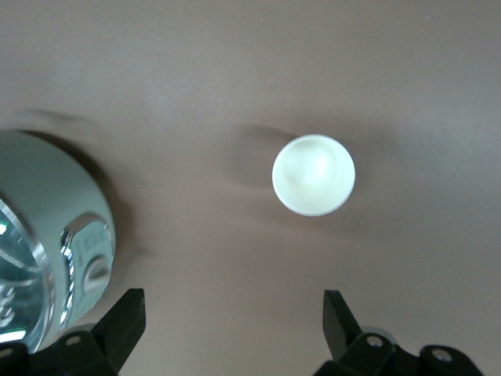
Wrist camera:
**How do I reposition the tool tip sideways and up or down so it's aimed at the white cup (inches)?**
Right 3.3in, up 2.1in.

